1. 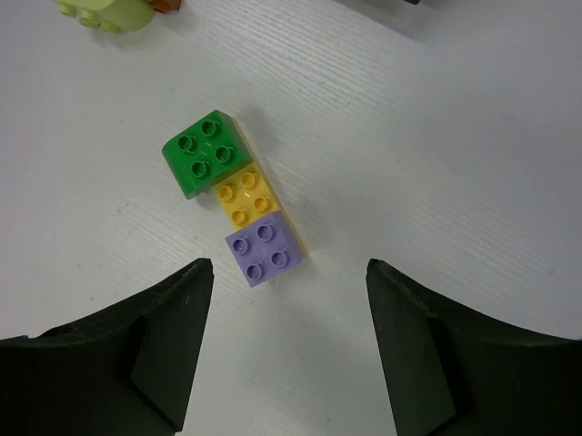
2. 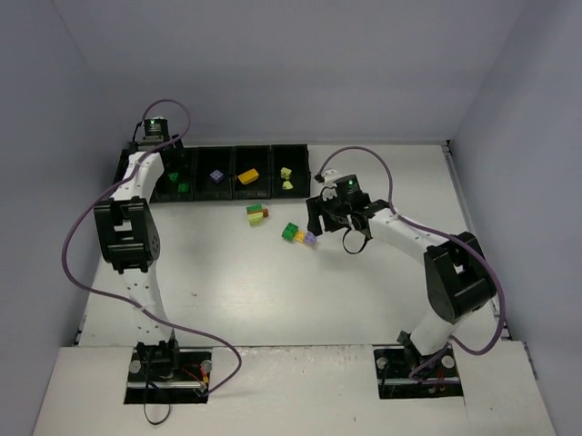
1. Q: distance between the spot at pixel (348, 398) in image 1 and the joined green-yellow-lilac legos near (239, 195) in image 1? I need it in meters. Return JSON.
{"value_m": 0.142}
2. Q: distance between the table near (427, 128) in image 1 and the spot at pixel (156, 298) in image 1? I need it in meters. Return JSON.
{"value_m": 0.167}
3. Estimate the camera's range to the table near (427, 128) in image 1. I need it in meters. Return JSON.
{"value_m": 0.198}
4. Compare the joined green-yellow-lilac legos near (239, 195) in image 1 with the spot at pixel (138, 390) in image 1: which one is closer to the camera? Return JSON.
{"value": "spot at pixel (138, 390) in image 1"}
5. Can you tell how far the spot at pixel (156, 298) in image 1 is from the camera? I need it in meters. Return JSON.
{"value_m": 0.100}
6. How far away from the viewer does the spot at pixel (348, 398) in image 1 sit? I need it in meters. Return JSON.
{"value_m": 0.221}
